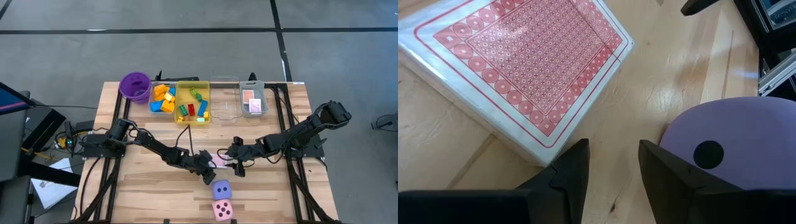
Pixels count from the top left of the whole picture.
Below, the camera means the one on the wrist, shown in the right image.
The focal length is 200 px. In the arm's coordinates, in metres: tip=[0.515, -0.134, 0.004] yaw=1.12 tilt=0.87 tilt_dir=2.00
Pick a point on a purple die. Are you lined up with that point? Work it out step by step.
Purple die: at (734, 149)
Where the gripper would land, going straight down: (603, 150)
Error right in the picture ≈ 0.043 m
Error up in the picture ≈ -0.002 m
Picture right, in the arm's axes = (cos(yaw), sin(yaw)) = (cos(1.12), sin(1.12)) = (0.436, 0.900)
Picture up, in the arm's axes = (-sin(yaw), cos(yaw)) = (-0.900, 0.436)
Move = error right · picture right + error up · picture up = 0.043 · (0.436, 0.900) + (-0.002) · (-0.900, 0.436) = (0.021, 0.038) m
New position = tip + move = (0.515, -0.134) + (0.021, 0.038) = (0.536, -0.096) m
Distance to move = √(0.021² + 0.038²) = 0.043 m
Lined up (within 0.02 m)? 0.043 ≥ 0.02, so no
